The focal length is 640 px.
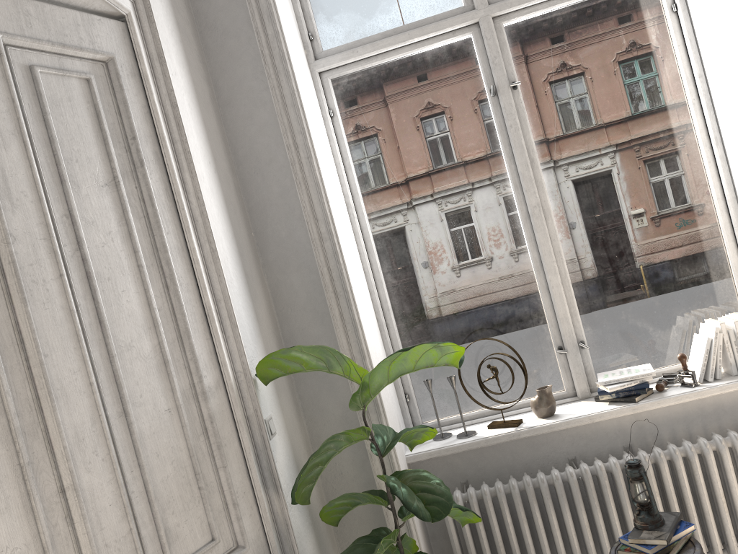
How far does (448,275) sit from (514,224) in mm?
406

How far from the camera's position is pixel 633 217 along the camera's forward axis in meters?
3.08

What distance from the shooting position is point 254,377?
236cm

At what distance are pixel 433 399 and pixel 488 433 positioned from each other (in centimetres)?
31

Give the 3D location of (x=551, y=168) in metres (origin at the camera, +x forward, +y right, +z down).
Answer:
(3.11, 0.89, -0.56)

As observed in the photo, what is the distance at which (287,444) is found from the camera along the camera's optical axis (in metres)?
2.52

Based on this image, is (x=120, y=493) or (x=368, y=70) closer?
(x=120, y=493)

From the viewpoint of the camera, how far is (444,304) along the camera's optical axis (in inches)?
127

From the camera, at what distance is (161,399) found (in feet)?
6.24

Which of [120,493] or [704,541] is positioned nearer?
[120,493]

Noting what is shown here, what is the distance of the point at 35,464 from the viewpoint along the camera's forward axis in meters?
1.56

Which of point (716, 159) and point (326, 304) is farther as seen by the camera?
point (716, 159)

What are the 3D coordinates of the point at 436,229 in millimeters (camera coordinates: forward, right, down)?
(3201, 338, -268)

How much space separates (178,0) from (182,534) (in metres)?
2.06

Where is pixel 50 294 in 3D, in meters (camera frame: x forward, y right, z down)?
(1.66, -0.83, 0.03)

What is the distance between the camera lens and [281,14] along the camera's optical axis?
280 centimetres

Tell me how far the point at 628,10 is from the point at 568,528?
7.87ft

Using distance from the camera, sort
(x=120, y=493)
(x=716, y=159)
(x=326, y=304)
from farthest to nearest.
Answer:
(x=716, y=159) > (x=326, y=304) > (x=120, y=493)

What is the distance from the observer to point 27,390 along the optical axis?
1.58m

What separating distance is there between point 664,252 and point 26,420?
9.03 feet

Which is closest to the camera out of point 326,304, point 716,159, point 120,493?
point 120,493

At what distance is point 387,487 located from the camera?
2291 millimetres

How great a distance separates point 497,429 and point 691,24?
209cm
